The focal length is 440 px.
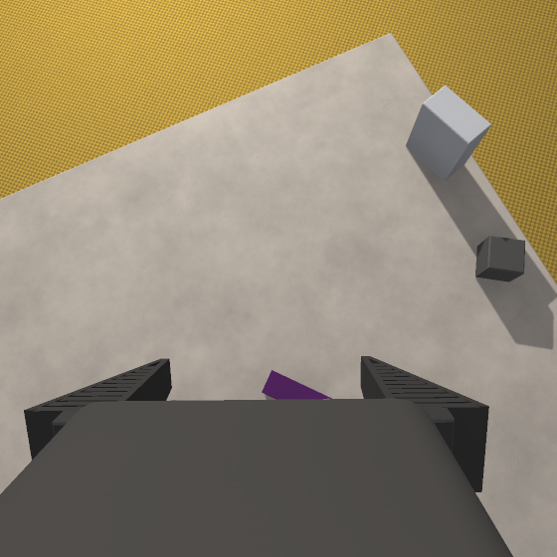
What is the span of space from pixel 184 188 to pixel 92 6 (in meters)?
1.429

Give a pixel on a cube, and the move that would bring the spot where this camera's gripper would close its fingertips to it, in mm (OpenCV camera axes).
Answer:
(500, 259), offset (218, -51, 273)

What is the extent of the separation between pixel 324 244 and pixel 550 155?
1.140 m

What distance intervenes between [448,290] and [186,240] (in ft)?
0.927

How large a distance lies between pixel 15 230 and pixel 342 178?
375 millimetres

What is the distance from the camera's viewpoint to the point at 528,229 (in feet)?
4.018

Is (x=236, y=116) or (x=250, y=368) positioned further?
(x=236, y=116)

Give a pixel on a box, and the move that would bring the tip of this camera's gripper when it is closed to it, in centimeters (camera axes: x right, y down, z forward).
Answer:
(447, 132), offset (16.8, -17.3, 27.6)

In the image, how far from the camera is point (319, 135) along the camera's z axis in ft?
1.666

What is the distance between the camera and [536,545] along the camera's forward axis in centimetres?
38.9

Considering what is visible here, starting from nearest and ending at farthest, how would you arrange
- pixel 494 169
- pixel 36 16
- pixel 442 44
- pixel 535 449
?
1. pixel 535 449
2. pixel 494 169
3. pixel 442 44
4. pixel 36 16

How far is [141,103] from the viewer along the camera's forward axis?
1407mm

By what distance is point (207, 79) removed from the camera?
1.417m

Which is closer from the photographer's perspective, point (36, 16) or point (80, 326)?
point (80, 326)

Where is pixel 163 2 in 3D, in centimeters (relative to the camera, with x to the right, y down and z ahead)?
(-39.4, -94.7, 150.9)

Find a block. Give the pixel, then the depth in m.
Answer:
(288, 389), 0.407 m

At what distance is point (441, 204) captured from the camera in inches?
18.79

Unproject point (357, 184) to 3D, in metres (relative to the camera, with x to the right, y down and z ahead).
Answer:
(0.088, -0.105, 0.489)

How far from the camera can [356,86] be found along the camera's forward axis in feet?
1.713

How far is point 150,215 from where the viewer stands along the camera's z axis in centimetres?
49.4
